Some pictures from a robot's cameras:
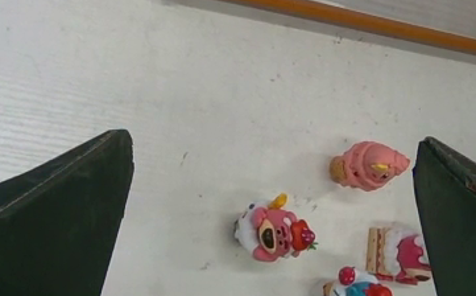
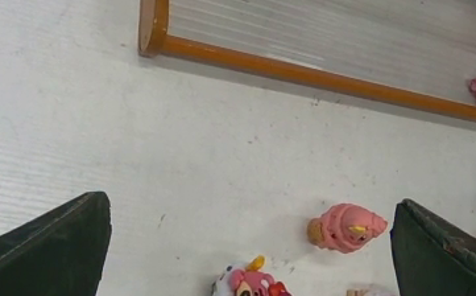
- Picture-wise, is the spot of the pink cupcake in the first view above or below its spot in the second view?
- Above
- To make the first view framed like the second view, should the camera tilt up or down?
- Up
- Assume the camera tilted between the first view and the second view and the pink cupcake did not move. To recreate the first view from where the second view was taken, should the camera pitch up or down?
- Down
